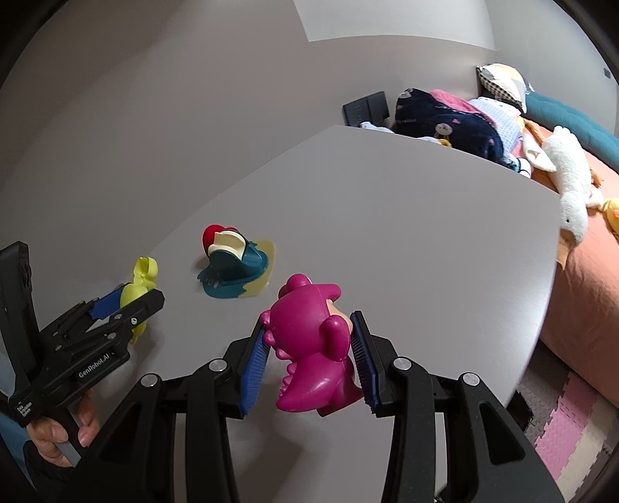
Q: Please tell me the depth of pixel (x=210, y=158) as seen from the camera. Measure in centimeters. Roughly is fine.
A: 37 centimeters from the camera.
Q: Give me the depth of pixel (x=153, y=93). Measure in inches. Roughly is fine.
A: Somewhere near 10 inches.
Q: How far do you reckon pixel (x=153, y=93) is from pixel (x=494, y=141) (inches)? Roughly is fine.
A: Around 27 inches, point to point.
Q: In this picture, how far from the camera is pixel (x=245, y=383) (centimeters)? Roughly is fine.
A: 7 centimeters from the camera.
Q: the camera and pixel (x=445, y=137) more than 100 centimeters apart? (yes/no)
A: no
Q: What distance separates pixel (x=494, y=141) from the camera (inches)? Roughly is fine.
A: Roughly 15 inches.
